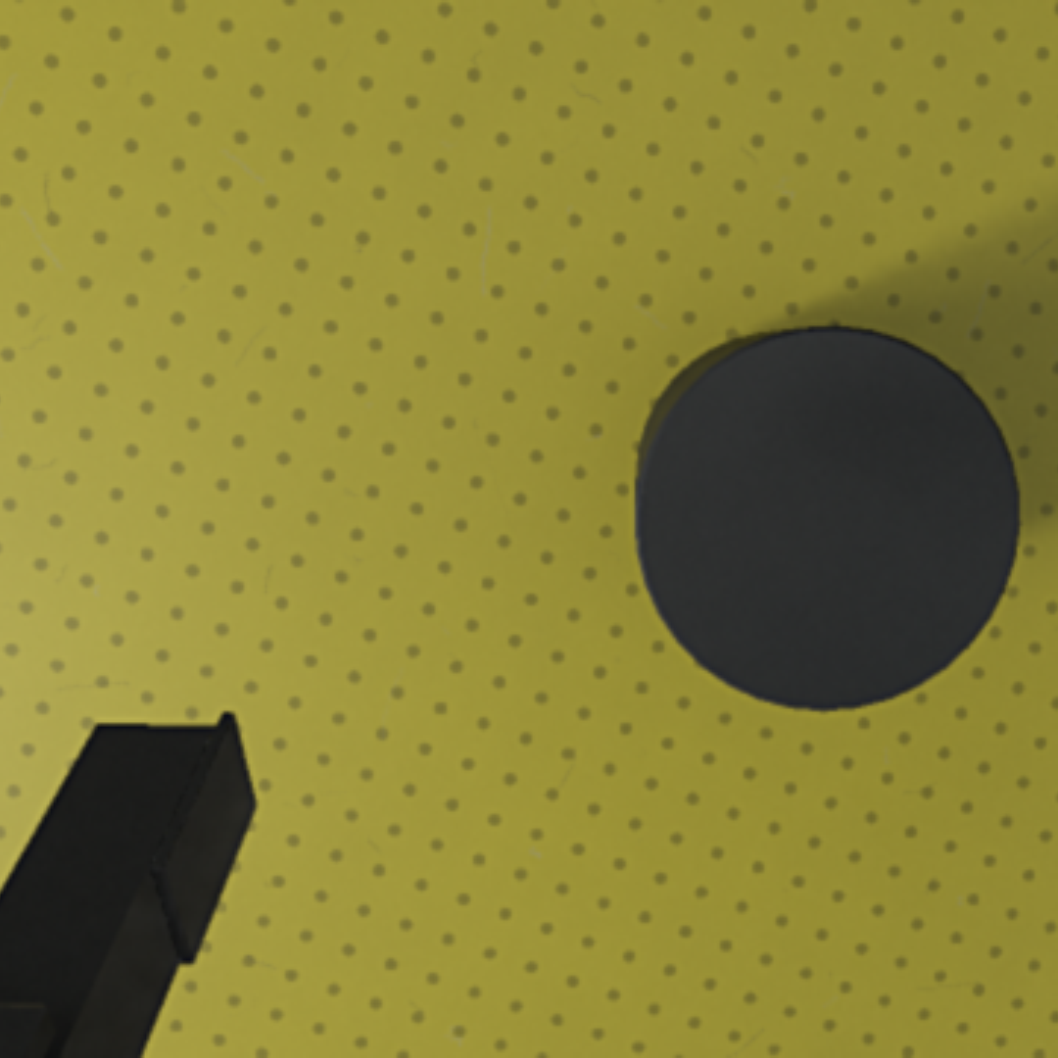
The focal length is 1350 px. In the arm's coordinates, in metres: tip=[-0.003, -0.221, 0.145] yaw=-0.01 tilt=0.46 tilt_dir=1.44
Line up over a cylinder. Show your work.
Cylinder: at (824, 515)
Going straight down, the gripper lands at: (763, 627)
Error right in the picture ≈ 0.008 m
Error up in the picture ≈ 0.014 m
Picture right, in the arm's axes = (cos(yaw), sin(yaw)) = (cos(-0.01), sin(-0.01)) = (1.000, -0.010)
Picture up, in the arm's axes = (-sin(yaw), cos(yaw)) = (0.010, 1.000)
Move = error right · picture right + error up · picture up = 0.008 · (1.000, -0.010) + 0.014 · (0.010, 1.000) = (0.008, 0.014) m
Goal = tip + move = (-0.003, -0.221) + (0.008, 0.014) = (0.005, -0.207) m
Distance to move = √(0.008² + 0.014²) = 0.016 m
Lined up before moving (within 0.02 m)? 0.016 < 0.02, so yes
